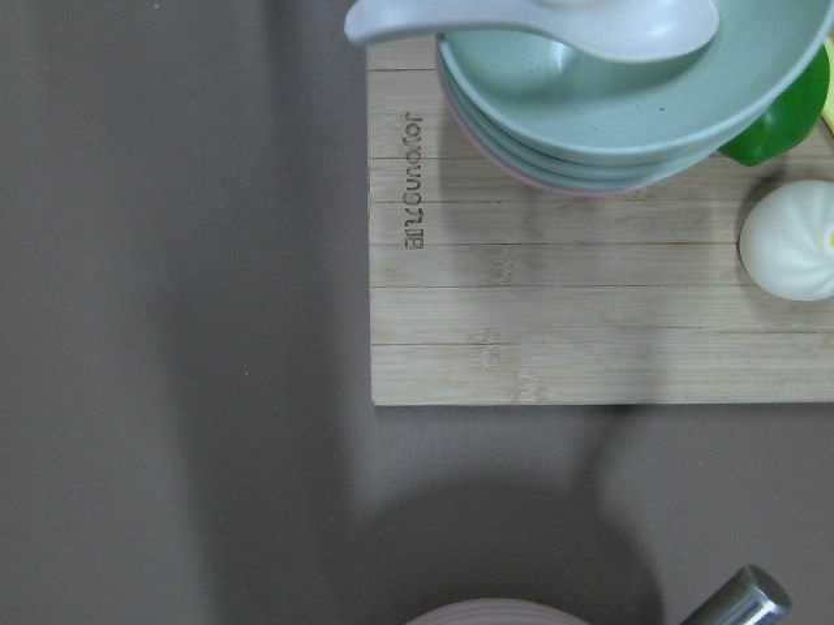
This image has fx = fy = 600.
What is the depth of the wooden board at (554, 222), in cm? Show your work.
Real span ~ 19.9 cm
Edges: (369, 222), (742, 222)
Apparent span = 742 - 369 = 373 px
Distance = focal length * real span / apparent span = 600 * 19.9 / 373 = 32.0 cm
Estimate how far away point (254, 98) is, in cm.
32.8
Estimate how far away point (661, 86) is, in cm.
25.4
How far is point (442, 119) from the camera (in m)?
0.32
